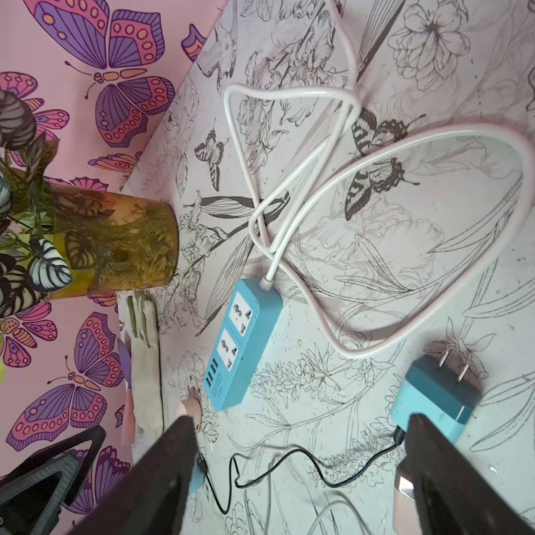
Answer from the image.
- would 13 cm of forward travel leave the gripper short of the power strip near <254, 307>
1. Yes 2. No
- 1.
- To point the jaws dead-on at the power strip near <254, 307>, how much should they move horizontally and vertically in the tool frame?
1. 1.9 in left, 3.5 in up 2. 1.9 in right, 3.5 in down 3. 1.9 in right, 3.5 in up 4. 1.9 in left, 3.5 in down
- 4.
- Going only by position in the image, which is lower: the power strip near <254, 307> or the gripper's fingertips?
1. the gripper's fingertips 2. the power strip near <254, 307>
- 1.
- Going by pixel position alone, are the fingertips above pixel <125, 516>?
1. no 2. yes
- 2.
